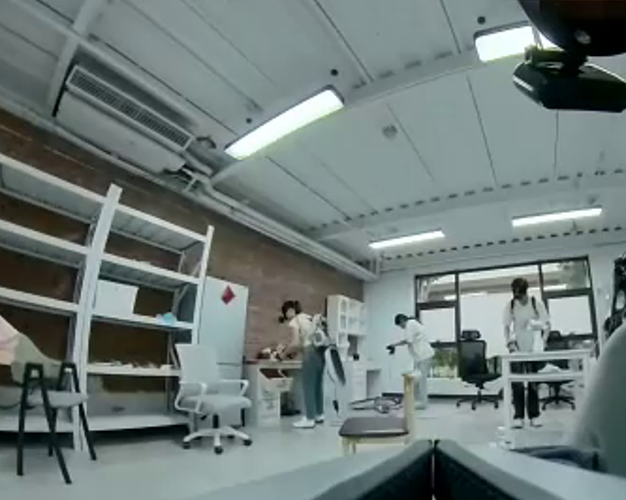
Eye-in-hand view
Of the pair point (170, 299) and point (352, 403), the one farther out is point (352, 403).
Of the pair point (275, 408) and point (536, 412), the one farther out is point (275, 408).
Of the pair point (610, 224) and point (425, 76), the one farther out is point (610, 224).
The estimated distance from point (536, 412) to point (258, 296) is 3.9 metres.
